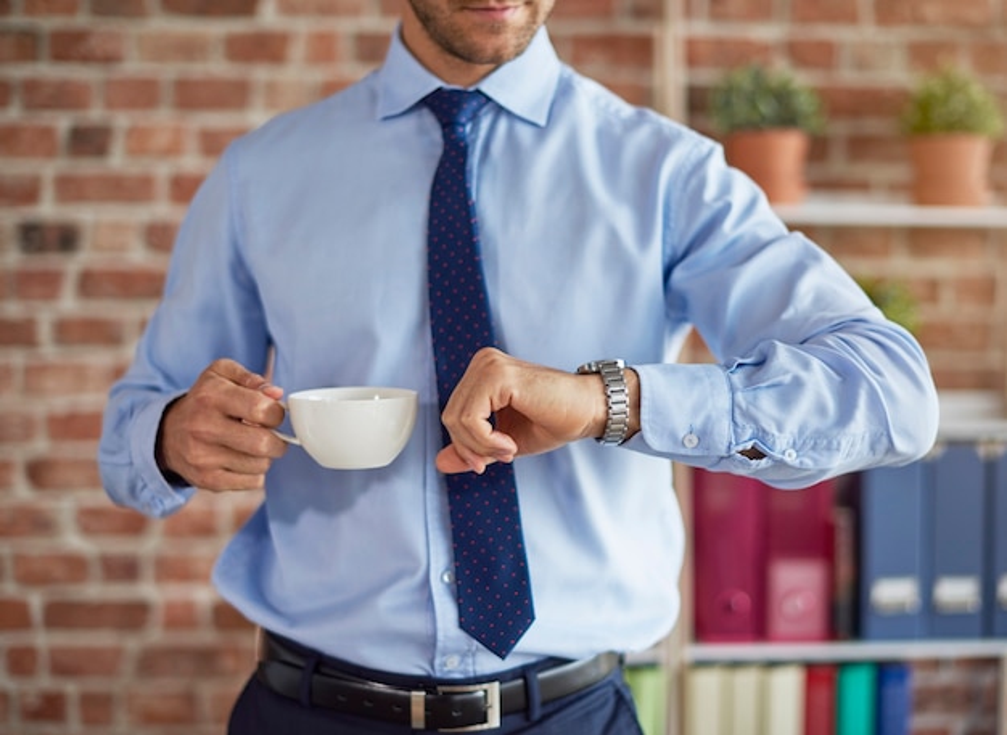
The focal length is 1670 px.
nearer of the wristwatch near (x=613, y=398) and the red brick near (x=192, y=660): The wristwatch.
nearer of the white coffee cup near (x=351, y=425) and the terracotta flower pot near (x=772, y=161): The white coffee cup.
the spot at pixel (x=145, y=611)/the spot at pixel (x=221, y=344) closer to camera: The spot at pixel (x=221, y=344).
